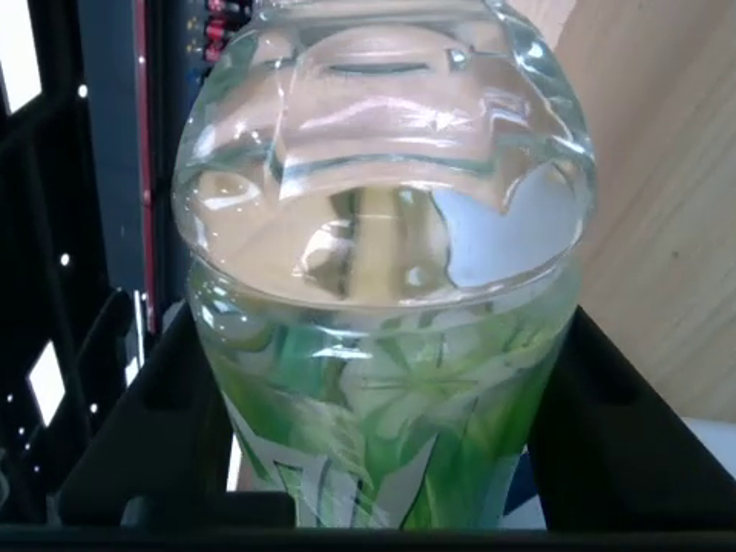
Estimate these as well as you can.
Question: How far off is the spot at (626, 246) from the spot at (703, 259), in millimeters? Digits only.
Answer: 47

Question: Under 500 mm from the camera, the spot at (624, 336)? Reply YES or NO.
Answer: YES.

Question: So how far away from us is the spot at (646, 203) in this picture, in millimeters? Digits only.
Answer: 234

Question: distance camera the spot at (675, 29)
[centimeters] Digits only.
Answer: 23.3

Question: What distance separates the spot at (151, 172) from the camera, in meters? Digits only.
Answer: 1.844

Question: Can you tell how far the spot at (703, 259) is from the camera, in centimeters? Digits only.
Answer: 19.8

